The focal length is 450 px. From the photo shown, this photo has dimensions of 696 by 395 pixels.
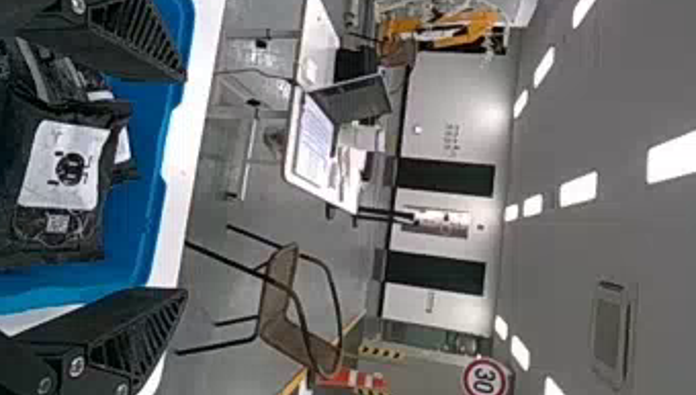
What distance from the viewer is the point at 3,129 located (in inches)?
11.81

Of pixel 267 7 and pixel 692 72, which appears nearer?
pixel 267 7

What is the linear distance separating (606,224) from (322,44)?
12.827ft

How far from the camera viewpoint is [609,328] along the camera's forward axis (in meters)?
3.88

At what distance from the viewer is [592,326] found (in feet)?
13.90

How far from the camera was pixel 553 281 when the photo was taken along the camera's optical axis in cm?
577.3

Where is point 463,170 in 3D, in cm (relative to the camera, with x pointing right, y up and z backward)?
(217.3, 50.7, -839.4)

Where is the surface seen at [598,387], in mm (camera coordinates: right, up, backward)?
(2242, -1703, -4044)

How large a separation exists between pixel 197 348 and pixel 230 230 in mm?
695

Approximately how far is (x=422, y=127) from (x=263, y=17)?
600.7 cm

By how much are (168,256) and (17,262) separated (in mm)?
290

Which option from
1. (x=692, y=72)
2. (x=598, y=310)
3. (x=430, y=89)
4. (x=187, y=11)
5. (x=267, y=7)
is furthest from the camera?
(x=430, y=89)

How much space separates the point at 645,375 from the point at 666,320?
0.48 meters

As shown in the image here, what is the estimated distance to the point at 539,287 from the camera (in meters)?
6.39

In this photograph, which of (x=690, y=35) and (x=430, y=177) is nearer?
(x=690, y=35)

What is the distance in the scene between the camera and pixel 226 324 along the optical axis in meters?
2.44

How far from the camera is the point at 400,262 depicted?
8.68 metres

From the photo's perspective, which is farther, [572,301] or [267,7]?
[572,301]

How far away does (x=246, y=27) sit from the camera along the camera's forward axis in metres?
2.48

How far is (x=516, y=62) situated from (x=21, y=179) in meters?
8.78

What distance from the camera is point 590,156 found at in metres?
4.92

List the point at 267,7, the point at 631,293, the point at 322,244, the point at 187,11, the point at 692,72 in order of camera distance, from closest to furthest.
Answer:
the point at 187,11, the point at 267,7, the point at 692,72, the point at 631,293, the point at 322,244

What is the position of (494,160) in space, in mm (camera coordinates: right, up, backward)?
(2710, 690, -8261)
